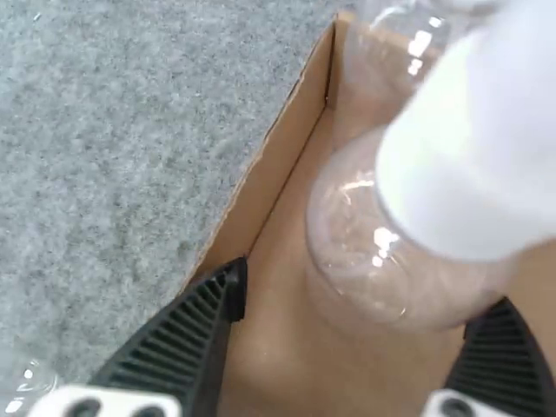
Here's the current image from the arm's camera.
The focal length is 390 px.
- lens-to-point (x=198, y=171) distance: 18.8cm
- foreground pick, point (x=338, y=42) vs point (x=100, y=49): point (x=338, y=42)
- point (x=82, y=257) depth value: 17.6cm
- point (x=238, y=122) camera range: 19.6cm
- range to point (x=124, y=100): 20.3cm
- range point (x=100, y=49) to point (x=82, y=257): 11.6cm
